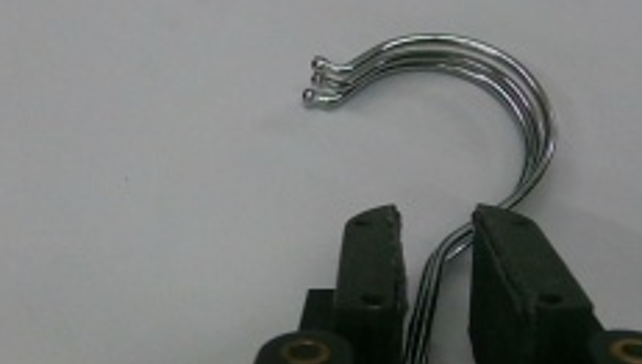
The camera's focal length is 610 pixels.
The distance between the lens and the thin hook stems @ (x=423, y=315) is 111 mm.
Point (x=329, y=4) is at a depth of 152 mm.
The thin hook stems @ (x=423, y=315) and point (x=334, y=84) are 58 mm apart.
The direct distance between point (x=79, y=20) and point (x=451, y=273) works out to 116 mm.
